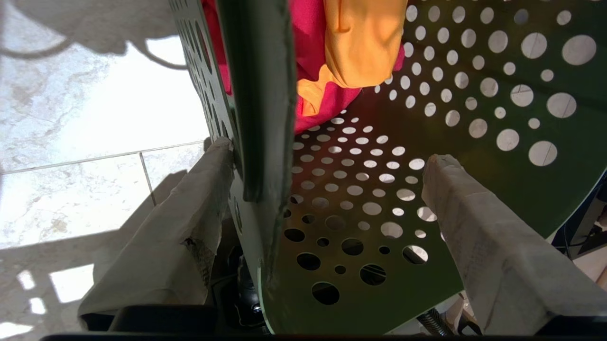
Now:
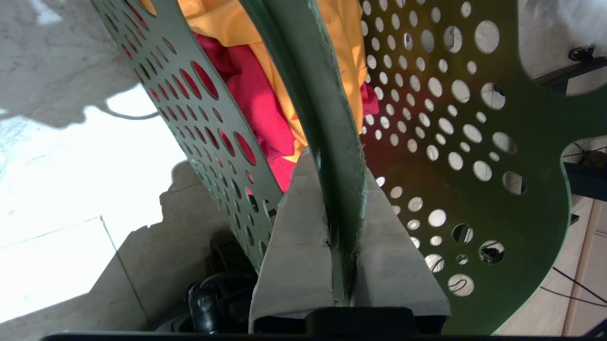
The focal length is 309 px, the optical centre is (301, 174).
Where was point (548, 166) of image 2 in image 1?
moved
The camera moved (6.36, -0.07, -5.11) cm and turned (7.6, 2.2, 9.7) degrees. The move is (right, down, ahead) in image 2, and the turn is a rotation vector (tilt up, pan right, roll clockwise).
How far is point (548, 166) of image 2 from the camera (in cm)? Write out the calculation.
Match in image 1: it moved, so can't triangulate
Estimated depth ≈ 16.7 cm
